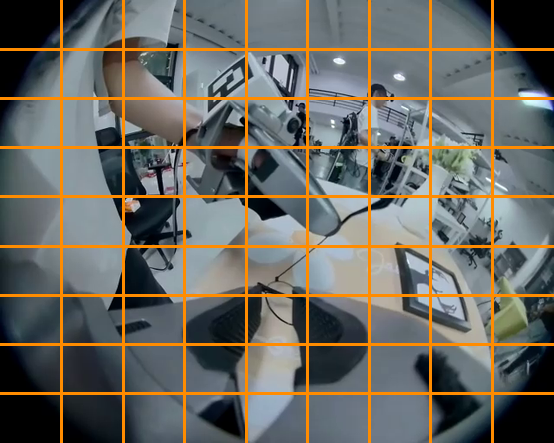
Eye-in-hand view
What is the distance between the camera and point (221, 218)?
1.36 meters
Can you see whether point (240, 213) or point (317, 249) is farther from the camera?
Point (240, 213)
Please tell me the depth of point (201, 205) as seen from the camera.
1.50 meters
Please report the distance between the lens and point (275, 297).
0.14 meters
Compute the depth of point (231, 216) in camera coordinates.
1.41 meters
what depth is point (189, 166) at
1.59 meters
